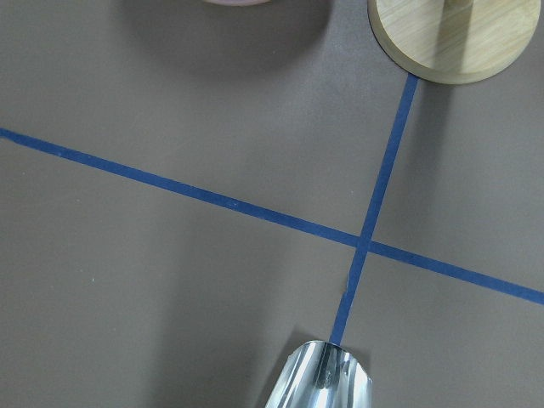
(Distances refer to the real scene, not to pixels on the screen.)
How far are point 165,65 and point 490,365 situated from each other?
0.39m

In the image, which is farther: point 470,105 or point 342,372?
point 470,105

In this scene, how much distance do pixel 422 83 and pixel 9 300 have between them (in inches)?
16.52

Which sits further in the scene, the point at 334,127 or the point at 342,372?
the point at 334,127

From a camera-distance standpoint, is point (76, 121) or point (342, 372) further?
point (76, 121)

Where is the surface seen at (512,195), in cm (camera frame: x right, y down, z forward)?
(21.0, -0.6, 34.2)

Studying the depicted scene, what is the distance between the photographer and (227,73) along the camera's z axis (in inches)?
14.16

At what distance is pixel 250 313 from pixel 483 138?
0.26 meters

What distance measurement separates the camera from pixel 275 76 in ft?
1.17

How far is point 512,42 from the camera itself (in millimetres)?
339

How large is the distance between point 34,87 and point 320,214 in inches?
11.44

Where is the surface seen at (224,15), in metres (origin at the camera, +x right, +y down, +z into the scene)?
(-0.044, -0.174, 0.364)

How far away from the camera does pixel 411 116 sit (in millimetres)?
350

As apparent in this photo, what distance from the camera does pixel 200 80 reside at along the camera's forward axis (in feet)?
1.18

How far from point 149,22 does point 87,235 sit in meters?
0.20

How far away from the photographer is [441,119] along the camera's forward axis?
0.35 meters

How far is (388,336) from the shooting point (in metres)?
0.34

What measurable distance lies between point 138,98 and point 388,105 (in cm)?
22.9

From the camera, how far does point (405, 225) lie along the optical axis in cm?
34.4

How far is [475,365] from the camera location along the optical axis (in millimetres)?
333

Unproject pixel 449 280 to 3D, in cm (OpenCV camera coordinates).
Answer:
(15.3, 6.8, 33.9)
